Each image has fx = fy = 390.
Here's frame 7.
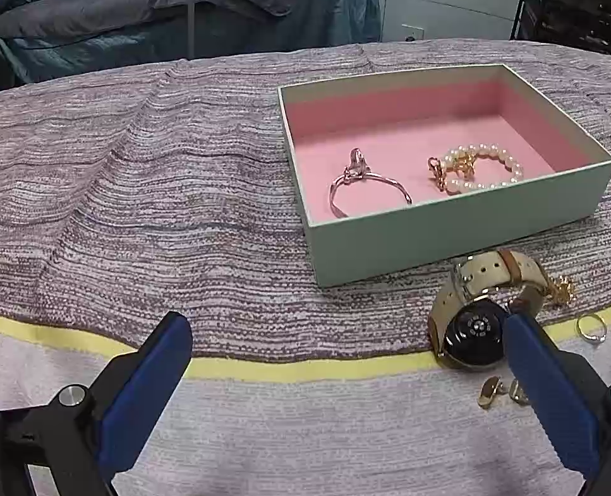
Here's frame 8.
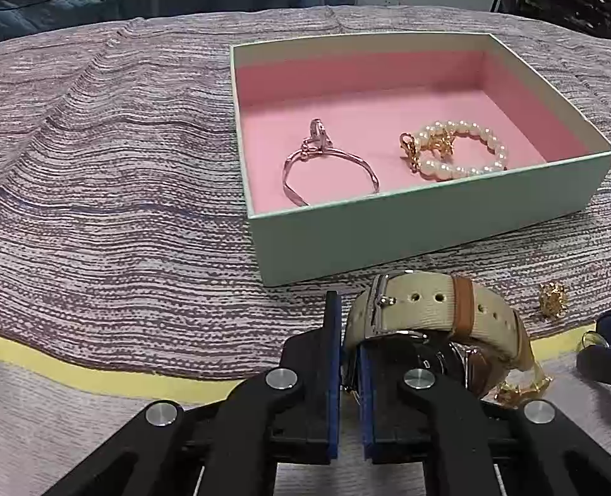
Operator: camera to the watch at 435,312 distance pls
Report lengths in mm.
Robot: 87 millimetres
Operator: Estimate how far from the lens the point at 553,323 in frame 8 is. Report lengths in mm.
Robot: 157 millimetres
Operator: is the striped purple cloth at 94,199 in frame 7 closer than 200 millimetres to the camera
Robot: No
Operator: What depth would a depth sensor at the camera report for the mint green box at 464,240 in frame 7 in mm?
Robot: 204 millimetres
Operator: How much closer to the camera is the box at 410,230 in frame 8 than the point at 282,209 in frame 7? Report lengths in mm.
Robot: 90 millimetres
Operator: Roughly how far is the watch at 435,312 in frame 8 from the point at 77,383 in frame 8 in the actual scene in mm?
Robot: 141 millimetres
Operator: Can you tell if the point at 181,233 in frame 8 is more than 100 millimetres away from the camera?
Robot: Yes
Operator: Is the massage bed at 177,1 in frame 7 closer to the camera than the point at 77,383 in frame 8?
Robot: No
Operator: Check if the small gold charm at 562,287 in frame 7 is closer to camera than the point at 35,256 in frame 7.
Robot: Yes
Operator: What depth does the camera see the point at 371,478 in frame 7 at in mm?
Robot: 137 millimetres
